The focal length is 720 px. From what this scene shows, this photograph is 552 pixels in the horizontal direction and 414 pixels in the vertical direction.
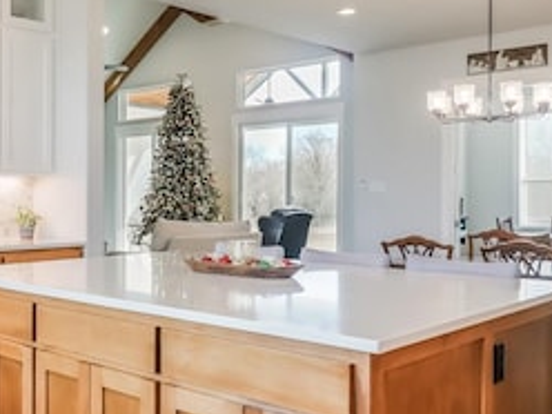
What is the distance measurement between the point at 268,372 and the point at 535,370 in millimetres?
1055

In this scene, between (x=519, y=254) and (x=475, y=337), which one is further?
(x=519, y=254)

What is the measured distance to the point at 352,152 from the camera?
29.0 feet

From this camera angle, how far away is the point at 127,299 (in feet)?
6.87

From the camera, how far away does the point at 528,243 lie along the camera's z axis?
459 cm

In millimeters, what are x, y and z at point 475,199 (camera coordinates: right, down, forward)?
(2388, -107, 9443)

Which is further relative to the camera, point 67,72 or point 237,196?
point 237,196

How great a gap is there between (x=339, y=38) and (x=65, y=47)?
3.80 metres

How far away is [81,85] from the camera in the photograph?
485cm

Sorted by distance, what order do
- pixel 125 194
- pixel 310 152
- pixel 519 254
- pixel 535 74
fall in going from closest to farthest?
1. pixel 519 254
2. pixel 535 74
3. pixel 310 152
4. pixel 125 194

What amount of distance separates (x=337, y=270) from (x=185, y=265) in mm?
622

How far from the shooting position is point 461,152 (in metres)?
8.29

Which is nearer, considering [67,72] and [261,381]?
[261,381]

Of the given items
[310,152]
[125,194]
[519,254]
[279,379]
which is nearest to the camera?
[279,379]

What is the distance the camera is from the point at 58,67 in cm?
496

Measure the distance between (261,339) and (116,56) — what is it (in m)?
9.67

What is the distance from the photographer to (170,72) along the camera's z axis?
10500mm

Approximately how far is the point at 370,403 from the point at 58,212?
3.76m

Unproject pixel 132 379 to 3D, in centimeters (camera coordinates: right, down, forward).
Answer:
(-43, 51, 211)

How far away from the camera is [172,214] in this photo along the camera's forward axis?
30.4 ft

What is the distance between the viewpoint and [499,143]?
926 centimetres

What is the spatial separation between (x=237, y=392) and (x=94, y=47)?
3.61 m

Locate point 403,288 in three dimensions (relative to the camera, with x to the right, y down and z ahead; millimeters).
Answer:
(404, 266, 2486)
